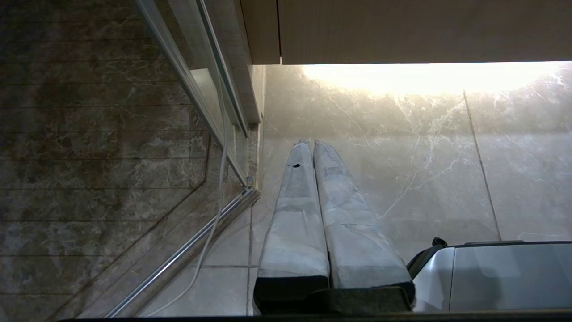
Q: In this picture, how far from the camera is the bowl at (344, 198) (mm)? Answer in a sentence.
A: I can't answer that: there isn't a bowl in the photo.
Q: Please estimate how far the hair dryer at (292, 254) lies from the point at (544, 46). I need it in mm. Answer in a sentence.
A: The camera can't see the hair dryer from here.
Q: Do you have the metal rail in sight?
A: yep
